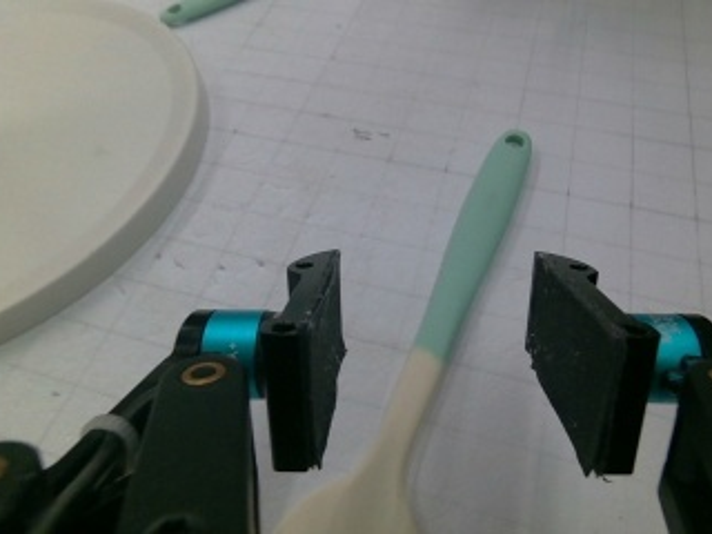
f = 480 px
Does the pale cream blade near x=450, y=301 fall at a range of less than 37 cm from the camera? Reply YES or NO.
YES

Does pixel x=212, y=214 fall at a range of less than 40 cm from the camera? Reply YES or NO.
YES

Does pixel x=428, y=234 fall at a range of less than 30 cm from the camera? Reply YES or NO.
YES

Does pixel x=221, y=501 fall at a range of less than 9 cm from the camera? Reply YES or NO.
YES

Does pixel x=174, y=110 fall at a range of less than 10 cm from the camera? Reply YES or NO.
NO

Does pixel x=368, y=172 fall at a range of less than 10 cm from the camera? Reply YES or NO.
NO

